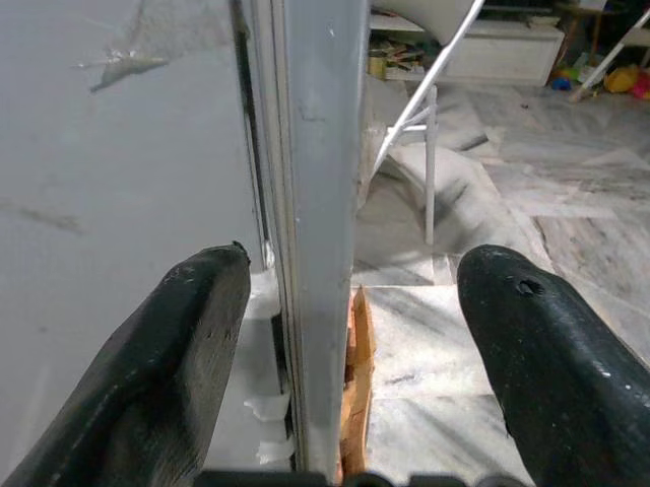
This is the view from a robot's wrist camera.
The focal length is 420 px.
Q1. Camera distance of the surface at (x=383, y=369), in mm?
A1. 929 millimeters.

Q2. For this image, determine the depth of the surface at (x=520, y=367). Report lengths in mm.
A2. 71 millimeters.

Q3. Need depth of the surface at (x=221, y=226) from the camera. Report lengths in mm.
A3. 152 millimeters.

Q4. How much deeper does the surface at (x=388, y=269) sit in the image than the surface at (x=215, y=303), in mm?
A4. 1085 millimeters.

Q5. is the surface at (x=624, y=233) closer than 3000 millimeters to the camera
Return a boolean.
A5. True

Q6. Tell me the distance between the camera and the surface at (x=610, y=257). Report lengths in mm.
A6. 1254 millimeters.

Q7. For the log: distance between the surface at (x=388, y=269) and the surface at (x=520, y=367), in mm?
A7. 1099 millimeters.

